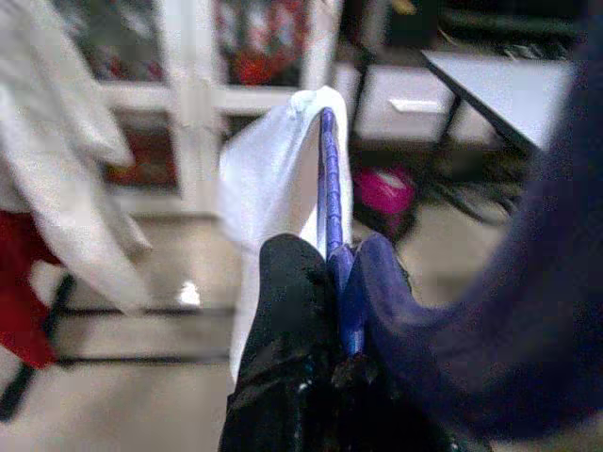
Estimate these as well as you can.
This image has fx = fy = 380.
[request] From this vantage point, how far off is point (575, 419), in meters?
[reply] 0.064 m
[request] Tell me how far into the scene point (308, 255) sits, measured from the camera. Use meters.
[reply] 0.091 m
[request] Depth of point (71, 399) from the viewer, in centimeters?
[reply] 87.0 cm
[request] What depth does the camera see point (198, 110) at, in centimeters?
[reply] 107.0 cm
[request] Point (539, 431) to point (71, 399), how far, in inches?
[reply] 41.5 in
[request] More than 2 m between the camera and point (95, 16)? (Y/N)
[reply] N
